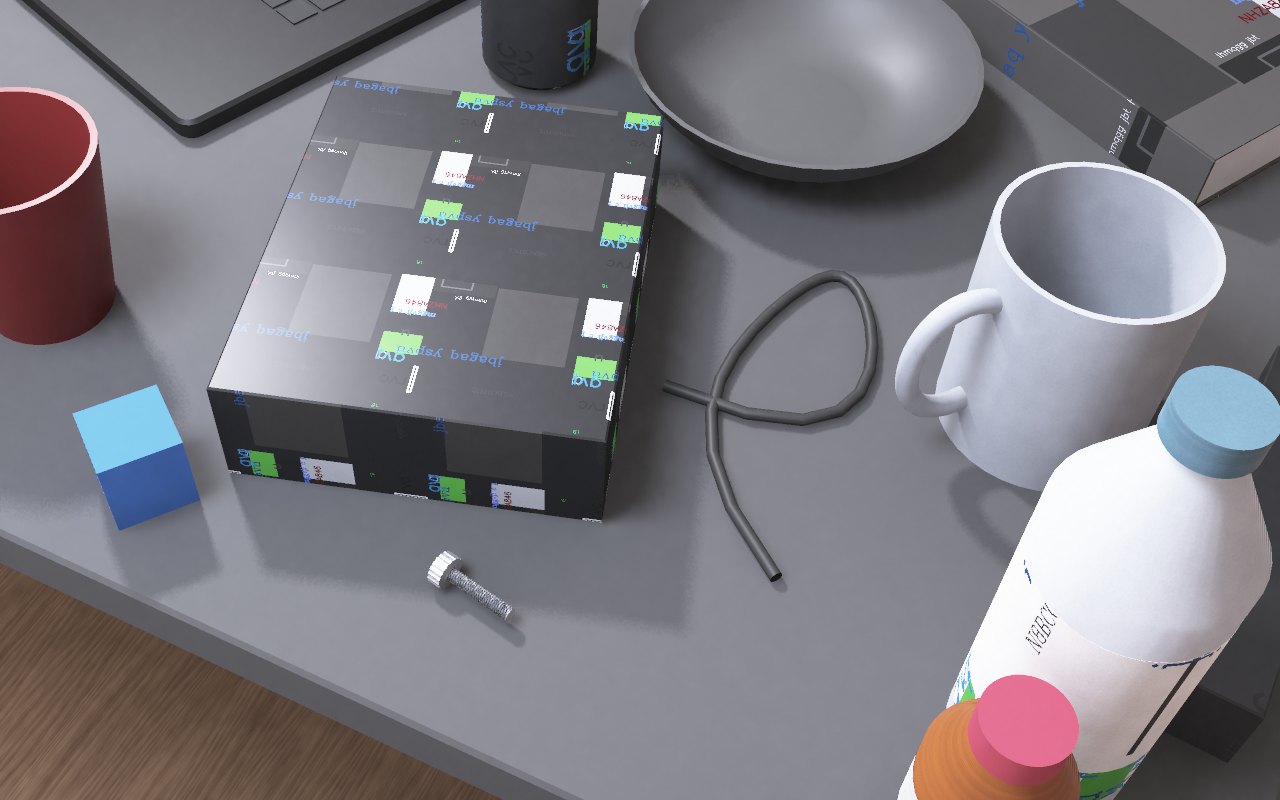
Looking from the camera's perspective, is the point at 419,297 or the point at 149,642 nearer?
the point at 419,297

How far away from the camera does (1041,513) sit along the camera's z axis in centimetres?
44.5

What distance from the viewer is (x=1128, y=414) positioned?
0.586 metres

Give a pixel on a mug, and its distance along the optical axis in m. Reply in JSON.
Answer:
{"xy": [1050, 350], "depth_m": 0.562}

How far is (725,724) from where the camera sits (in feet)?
1.786

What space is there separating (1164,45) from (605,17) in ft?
0.998

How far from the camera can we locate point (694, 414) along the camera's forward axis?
639 mm

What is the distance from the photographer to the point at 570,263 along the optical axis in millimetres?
616

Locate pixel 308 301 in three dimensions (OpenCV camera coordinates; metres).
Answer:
(-0.136, -0.040, 0.594)

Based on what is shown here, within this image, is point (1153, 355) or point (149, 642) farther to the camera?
point (149, 642)

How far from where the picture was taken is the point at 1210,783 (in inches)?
21.26

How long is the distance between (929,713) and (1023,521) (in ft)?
0.343

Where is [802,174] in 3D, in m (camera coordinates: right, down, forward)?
(0.078, -0.108, 0.691)

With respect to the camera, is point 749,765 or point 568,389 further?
point 568,389

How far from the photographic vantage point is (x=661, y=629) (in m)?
0.569

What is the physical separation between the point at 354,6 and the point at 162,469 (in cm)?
33.1

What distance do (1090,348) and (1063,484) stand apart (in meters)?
0.126

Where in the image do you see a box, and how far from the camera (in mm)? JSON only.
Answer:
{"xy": [447, 301], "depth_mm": 598}

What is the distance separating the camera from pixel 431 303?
0.597 meters
